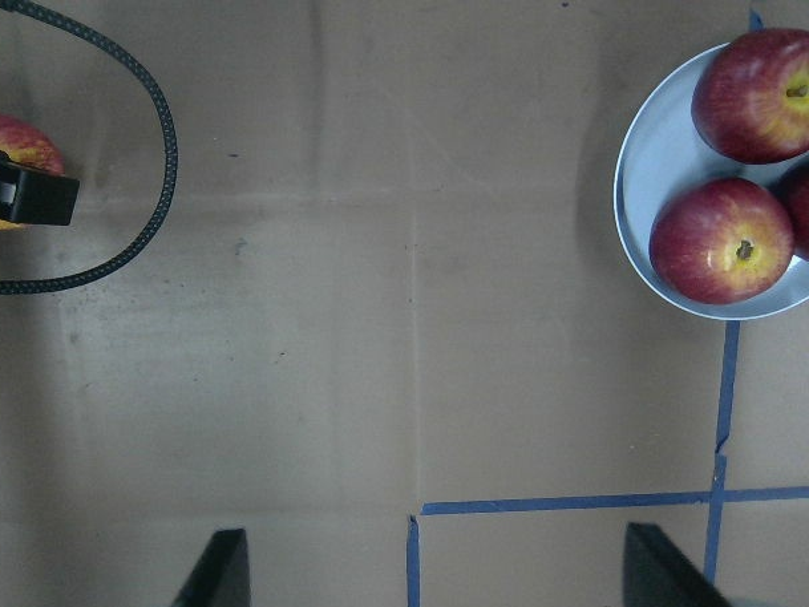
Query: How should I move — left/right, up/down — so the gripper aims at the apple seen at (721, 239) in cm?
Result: right 18.5 cm, up 8.4 cm
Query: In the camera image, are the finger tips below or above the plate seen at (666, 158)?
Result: below
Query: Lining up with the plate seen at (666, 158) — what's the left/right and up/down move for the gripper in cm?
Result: right 17.5 cm, up 14.0 cm
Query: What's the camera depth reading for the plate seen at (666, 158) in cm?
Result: 41.7 cm
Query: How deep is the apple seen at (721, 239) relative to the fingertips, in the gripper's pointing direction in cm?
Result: 21.6 cm
